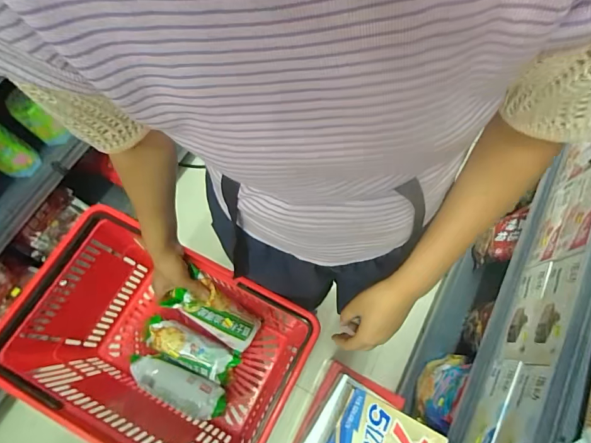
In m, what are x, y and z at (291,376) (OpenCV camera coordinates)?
(-0.005, 0.251, 0.574)

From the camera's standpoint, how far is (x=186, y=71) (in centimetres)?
21.4

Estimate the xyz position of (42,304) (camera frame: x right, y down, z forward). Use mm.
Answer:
(-434, 146, 646)

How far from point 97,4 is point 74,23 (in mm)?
16

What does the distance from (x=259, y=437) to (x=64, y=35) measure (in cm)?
55.3

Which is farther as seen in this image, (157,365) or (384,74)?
(157,365)

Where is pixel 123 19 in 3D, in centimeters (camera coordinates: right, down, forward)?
(-8.5, -10.0, 19.0)

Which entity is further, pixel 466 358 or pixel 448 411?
pixel 466 358

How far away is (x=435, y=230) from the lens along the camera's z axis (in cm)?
39.7

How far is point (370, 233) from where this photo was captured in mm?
378

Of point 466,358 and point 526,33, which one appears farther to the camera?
point 466,358

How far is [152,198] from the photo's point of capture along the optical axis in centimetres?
51.3

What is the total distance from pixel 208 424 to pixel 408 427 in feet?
1.30

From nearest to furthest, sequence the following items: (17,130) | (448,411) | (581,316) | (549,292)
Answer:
(581,316)
(549,292)
(448,411)
(17,130)

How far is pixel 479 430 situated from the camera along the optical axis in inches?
27.14

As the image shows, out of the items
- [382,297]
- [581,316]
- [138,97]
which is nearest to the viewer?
[138,97]

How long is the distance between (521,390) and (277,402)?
0.45 meters

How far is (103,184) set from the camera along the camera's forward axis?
123.1 cm

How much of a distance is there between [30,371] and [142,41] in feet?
2.31

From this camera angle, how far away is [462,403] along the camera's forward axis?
0.79 meters

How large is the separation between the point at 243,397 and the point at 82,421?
30.0 centimetres

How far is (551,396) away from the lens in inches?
21.04

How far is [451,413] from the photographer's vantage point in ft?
2.63
